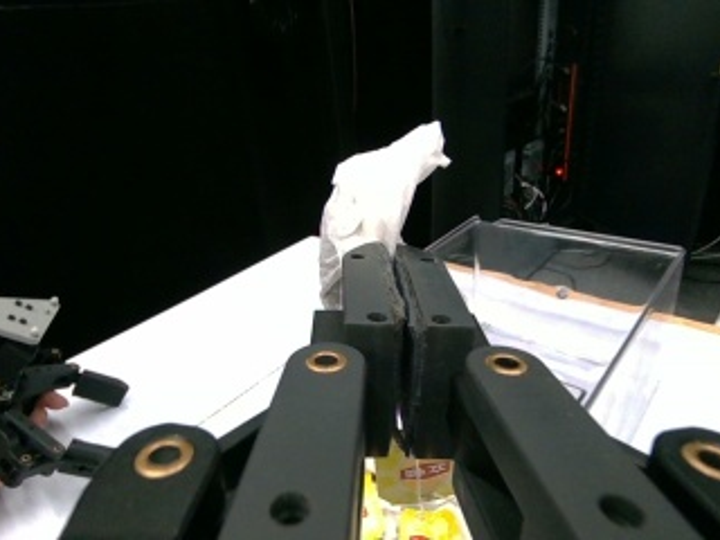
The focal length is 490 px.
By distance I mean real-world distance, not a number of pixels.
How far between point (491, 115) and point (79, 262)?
3.988 ft

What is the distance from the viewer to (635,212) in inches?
64.46

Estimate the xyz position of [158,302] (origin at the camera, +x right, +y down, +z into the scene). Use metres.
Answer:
(-0.532, 0.086, 1.278)

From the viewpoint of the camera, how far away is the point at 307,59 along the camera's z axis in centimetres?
142.9

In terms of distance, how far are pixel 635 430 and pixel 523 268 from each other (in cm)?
14.0

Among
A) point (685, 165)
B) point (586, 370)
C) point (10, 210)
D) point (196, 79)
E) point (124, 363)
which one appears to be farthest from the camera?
point (685, 165)

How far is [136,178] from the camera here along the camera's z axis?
1165mm

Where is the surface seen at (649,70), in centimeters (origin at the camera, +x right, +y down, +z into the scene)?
(86.0, -59.3, 146.5)

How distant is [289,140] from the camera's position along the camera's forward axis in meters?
1.51

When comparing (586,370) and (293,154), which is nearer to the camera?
(586,370)

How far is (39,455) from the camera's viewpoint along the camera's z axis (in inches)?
12.38

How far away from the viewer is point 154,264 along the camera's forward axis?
48.91 inches

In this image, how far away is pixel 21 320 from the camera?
1.048 ft

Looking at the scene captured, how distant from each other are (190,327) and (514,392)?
1.700 feet

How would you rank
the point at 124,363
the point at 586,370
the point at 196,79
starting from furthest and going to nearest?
the point at 196,79 > the point at 124,363 > the point at 586,370

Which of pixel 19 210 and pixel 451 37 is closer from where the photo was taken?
pixel 19 210

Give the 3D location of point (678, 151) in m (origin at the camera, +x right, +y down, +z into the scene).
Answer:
(0.920, -0.342, 1.428)

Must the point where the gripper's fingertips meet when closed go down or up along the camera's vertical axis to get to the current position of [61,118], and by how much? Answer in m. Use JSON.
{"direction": "up", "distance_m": 0.330}

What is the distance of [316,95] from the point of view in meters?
1.46

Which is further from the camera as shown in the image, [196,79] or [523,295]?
[196,79]

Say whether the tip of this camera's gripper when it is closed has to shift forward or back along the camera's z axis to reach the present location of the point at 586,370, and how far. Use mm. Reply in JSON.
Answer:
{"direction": "forward", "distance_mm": 284}

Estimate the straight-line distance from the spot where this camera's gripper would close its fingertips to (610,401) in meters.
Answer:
0.18

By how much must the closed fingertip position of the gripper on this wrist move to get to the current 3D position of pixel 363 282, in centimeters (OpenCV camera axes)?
(-0.5, -0.4, -2.0)

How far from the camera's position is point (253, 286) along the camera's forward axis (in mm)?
602

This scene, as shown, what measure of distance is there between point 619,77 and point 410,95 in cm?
69.3

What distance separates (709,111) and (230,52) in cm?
128.1

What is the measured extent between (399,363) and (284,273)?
55.1 cm
